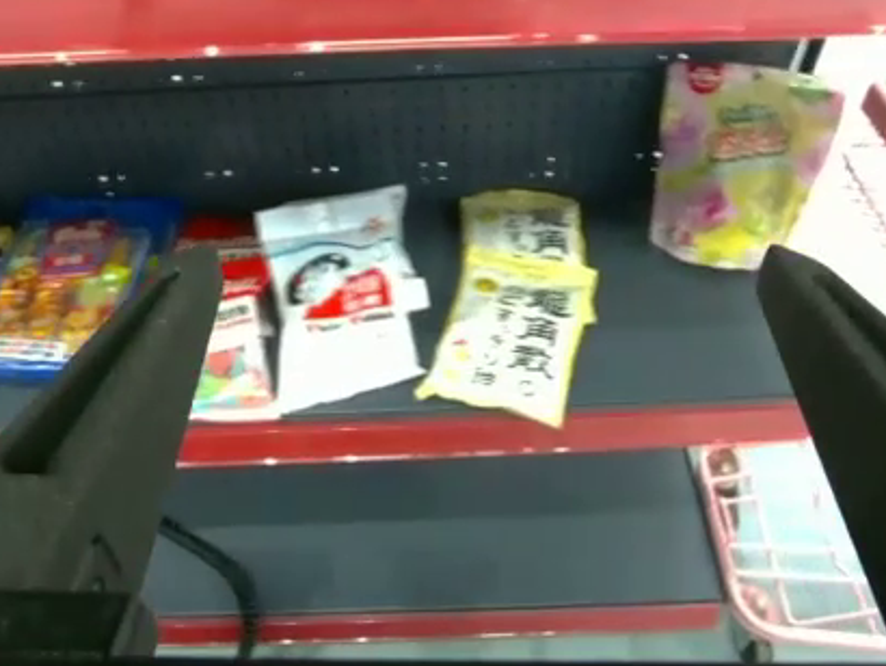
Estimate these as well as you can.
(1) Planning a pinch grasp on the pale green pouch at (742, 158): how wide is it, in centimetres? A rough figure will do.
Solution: around 15 centimetres
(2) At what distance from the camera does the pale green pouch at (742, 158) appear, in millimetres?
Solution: around 718 millimetres
